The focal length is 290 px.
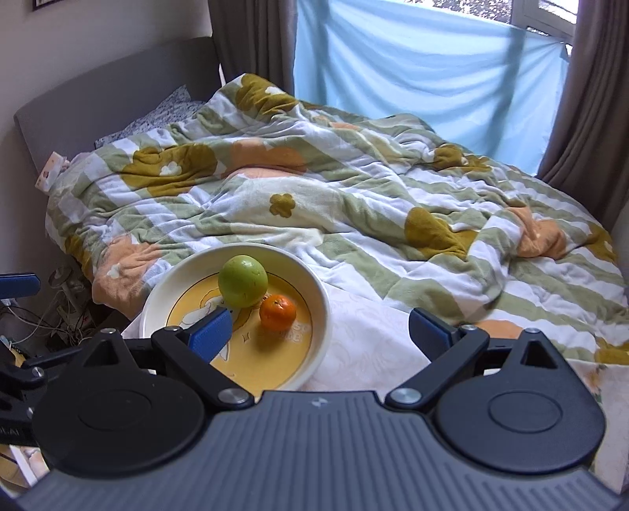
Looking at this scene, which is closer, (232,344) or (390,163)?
(232,344)

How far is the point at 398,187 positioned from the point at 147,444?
2.452ft

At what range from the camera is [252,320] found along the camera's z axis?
0.960ft

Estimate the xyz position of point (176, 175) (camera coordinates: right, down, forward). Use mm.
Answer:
(-437, -203, 819)

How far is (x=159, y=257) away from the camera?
60.9 cm

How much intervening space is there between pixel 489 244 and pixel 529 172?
3.021 feet

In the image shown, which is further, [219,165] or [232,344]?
[219,165]

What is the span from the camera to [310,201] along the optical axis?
68.8 cm

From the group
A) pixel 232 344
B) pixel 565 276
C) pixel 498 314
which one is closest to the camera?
pixel 232 344

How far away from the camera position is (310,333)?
0.925ft

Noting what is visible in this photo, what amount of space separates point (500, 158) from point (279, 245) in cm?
115.9

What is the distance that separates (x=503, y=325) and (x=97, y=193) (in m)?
1.070

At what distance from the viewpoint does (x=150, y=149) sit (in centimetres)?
80.8

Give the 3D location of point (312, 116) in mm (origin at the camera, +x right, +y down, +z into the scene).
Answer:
(-17, -416, 912)

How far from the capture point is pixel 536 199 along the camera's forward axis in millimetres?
804

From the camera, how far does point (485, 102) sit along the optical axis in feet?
3.430

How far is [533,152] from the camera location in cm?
105.7

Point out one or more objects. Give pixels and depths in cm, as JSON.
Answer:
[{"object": "plate", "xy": [318, 310], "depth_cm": 28.5}, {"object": "green apple", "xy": [243, 281], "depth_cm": 28.0}]
